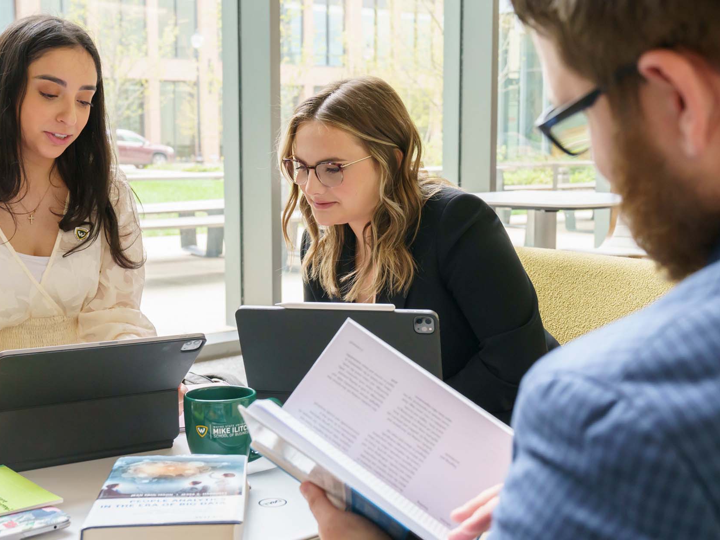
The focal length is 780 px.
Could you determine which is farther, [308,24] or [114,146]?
[308,24]

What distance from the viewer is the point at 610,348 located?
480mm

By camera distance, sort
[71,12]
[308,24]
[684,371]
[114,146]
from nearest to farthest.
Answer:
[684,371], [114,146], [71,12], [308,24]

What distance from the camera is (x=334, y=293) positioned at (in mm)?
2076

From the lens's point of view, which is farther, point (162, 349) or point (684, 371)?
point (162, 349)

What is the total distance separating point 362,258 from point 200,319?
2.07 metres

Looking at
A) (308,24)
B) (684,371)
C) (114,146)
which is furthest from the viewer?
(308,24)

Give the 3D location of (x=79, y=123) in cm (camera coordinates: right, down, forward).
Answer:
(-69, -36, 191)

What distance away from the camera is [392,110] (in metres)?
1.94

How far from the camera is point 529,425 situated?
505 mm

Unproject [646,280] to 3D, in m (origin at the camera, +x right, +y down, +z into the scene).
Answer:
(0.70, 0.03, 1.93)

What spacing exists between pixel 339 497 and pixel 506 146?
4190mm

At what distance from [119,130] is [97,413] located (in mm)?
2601

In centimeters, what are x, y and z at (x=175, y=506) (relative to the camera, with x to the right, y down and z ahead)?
(-23, 30, 98)

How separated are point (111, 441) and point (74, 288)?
2.50 feet

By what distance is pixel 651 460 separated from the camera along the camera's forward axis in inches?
16.9

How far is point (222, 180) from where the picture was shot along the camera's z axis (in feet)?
12.7

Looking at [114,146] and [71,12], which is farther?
[71,12]

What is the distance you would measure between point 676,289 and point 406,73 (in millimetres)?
4223

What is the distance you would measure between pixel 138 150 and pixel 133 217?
64.7 inches

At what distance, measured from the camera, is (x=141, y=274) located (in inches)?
82.1

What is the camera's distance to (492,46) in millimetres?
4528

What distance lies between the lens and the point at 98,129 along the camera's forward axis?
2076 millimetres
